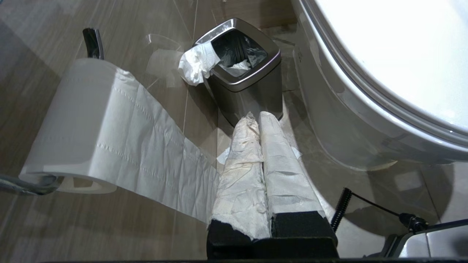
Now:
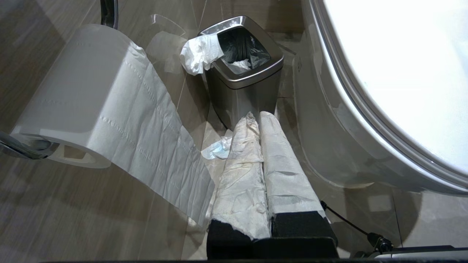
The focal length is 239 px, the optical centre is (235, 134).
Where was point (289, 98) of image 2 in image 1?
[295, 89]
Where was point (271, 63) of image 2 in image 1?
[268, 60]
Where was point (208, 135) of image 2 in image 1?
[221, 141]
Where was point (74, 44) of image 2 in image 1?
[65, 81]
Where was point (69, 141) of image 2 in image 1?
[71, 172]
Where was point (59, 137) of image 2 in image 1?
[62, 170]
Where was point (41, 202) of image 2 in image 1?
[64, 232]
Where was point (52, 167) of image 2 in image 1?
[69, 197]
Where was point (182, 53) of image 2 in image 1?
[180, 66]
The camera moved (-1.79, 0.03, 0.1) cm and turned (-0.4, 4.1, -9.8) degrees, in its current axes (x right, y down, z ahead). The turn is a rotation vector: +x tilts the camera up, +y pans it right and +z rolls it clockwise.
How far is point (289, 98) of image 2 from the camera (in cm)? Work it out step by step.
Match in image 1: (295, 89)
Lens distortion: small
With the camera's turn undone = (295, 89) rotated by (0.4, -4.1, 9.8) degrees = (284, 97)
Disparity in x = 284 - 289 = -5 px, too small to triangulate
Estimated depth ~ 90.8 cm
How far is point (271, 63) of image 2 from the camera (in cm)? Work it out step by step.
Match in image 1: (268, 60)
Lens distortion: small
With the camera's turn undone = (268, 60) rotated by (0.4, -4.1, 9.8) degrees = (263, 64)
Disparity in x = 263 - 271 = -8 px, too small to triangulate
Estimated depth ~ 57.9 cm
